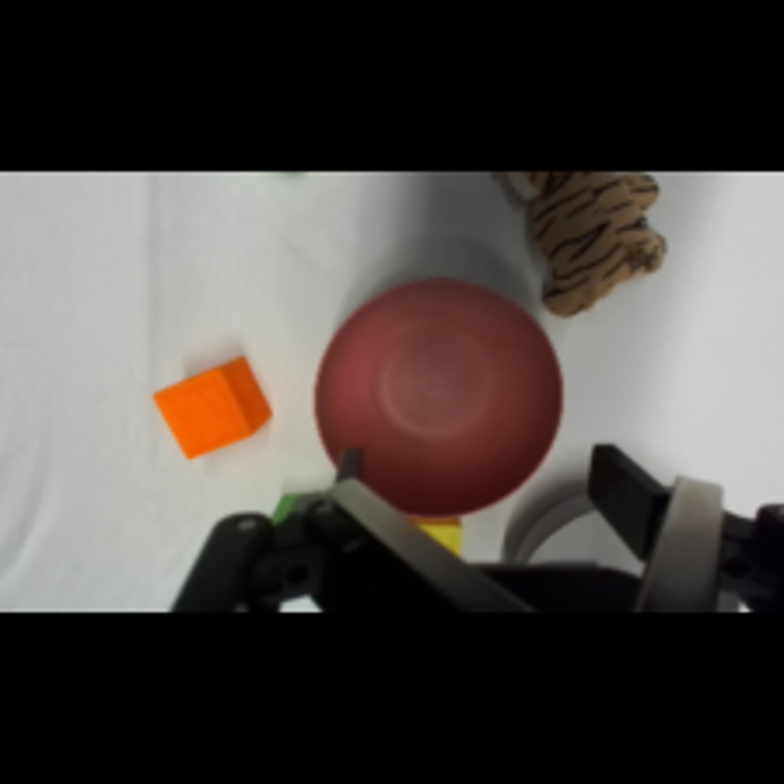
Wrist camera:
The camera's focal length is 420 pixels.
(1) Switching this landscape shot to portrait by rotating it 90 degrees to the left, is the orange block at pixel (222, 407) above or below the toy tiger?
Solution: below
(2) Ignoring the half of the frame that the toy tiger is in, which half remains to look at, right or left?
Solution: left
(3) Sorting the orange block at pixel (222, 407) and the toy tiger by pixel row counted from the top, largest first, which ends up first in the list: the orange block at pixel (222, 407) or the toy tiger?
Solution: the orange block
